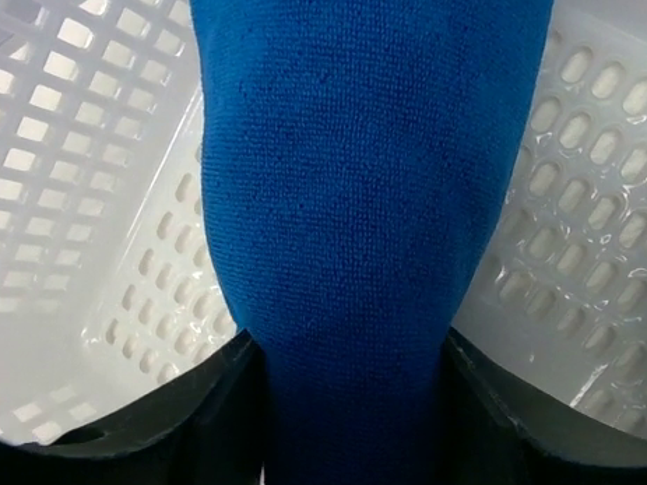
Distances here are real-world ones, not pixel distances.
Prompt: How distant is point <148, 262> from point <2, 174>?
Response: Around 53 millimeters.

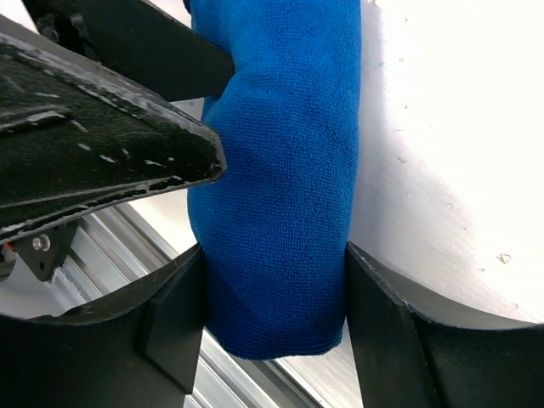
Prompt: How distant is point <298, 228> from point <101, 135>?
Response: Around 66 millimeters.

